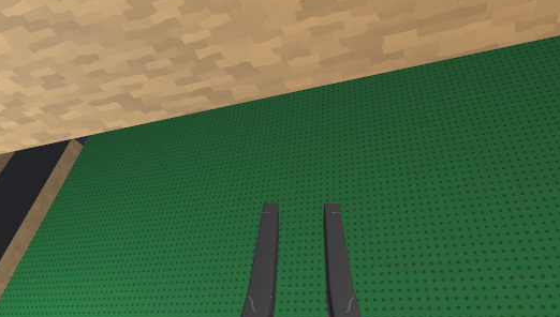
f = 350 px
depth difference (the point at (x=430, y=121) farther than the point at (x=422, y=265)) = 0.151 m
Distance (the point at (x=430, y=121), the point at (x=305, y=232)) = 0.355 m
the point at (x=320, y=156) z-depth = 0.783 m
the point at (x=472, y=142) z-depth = 0.662 m
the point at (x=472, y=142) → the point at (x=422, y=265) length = 0.265 m
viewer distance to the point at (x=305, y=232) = 0.690 m
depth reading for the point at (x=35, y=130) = 0.616 m
